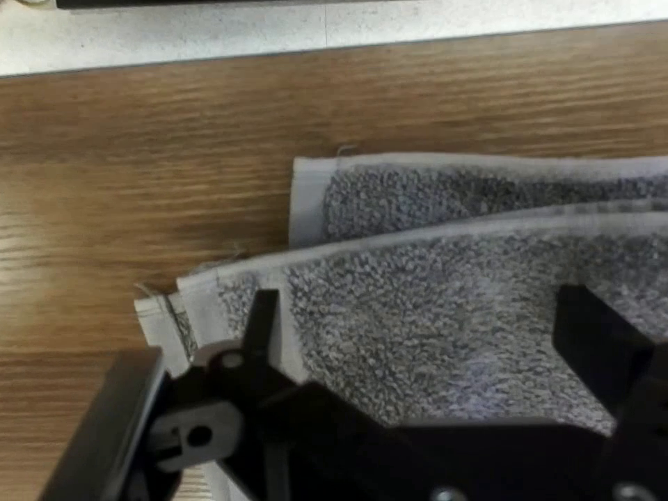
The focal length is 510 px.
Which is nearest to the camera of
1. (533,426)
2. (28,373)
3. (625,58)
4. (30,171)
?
(533,426)

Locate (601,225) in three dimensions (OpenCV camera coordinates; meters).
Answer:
(0.093, -0.009, 0.177)

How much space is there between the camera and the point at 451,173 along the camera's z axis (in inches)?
7.08

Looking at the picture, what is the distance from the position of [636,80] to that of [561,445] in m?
0.136

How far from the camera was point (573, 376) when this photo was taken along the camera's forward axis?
0.193 m

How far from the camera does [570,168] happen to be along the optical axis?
6.95 inches

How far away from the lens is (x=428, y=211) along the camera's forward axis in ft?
0.603

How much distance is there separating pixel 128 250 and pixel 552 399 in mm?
174

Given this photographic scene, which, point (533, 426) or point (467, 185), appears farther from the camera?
point (467, 185)

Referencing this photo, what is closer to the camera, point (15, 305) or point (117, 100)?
point (117, 100)

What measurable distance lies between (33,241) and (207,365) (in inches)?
4.95

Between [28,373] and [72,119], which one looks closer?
[72,119]

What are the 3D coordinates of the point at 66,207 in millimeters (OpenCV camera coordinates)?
(-103, -17, 197)

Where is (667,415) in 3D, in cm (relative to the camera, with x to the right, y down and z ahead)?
(5.8, 2.9, 8.8)

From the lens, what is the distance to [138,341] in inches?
8.28

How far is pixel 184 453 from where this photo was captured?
10.4 centimetres

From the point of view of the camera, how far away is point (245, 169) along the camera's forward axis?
0.616 feet

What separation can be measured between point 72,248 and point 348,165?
0.113 metres

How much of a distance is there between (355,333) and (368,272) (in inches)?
1.00

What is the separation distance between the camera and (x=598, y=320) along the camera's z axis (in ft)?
0.445

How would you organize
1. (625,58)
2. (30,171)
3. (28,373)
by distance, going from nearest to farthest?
(625,58) → (30,171) → (28,373)

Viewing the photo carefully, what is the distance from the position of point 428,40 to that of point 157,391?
0.138 meters

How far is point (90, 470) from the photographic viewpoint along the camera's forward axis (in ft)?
0.267
